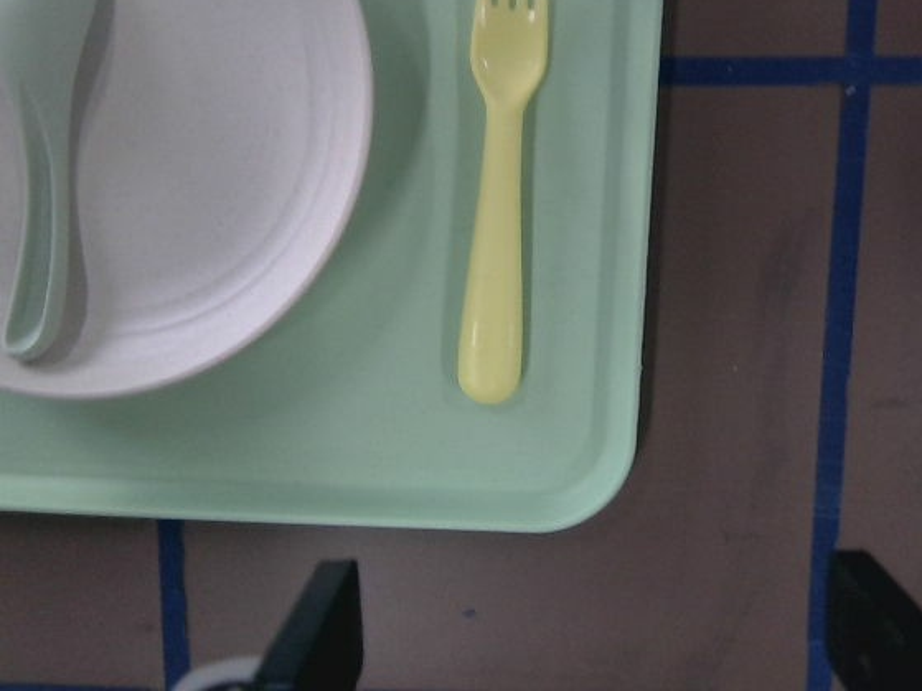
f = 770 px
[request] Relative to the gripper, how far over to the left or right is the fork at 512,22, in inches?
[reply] Estimate: 0.8 inches left.
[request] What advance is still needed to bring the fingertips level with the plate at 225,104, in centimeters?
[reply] 10.7 centimeters ahead.
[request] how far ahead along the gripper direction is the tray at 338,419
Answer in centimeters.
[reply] Approximately 11.5 centimeters.
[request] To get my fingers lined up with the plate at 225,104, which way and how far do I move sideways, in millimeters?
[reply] Best guess: 115 millimeters left.
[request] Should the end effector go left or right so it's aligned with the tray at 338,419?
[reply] Left!
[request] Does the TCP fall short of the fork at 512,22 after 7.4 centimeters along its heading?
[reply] Yes.
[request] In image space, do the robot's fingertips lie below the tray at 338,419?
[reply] Yes.
